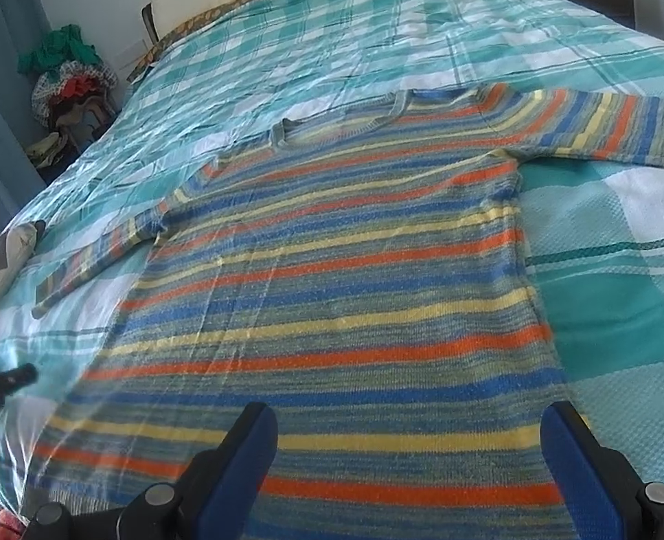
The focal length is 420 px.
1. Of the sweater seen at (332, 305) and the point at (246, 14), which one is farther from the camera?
The point at (246, 14).
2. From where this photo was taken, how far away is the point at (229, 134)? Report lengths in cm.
65.4cm.
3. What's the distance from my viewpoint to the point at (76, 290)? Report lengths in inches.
18.3in.
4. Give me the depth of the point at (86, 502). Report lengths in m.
0.216m.
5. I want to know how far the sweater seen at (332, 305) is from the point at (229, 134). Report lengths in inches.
19.3in.
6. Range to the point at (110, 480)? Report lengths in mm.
221mm.
